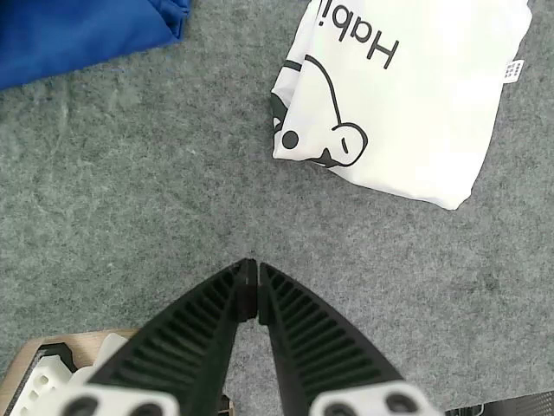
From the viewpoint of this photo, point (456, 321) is 0.308 metres away.
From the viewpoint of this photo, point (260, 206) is 0.260 metres away.
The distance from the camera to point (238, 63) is 0.246 metres.
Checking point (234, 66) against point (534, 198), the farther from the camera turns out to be point (534, 198).
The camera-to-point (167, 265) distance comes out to 0.250 metres.
